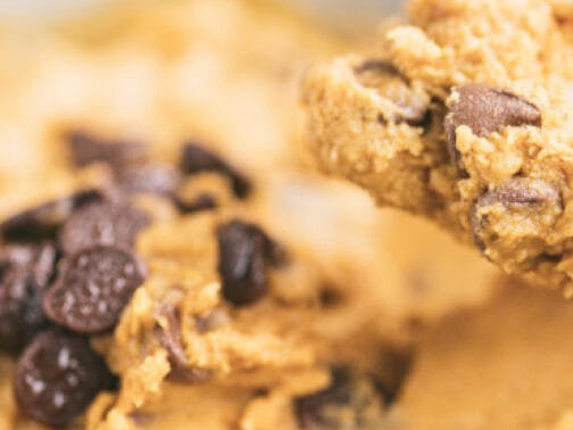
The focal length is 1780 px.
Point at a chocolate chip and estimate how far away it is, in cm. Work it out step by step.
Position in the image: (93, 289)
Opposite edges: (54, 322), (135, 255)
Apparent size = √((135 − 54)² + (322 − 255)²) = 105 px
True size ≈ 1.1 cm
Depth = focal length × true size ÷ apparent size = 1780 × 1.1 ÷ 105 = 18.6 cm
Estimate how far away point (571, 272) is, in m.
0.17
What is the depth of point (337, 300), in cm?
20.4
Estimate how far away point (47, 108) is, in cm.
23.2
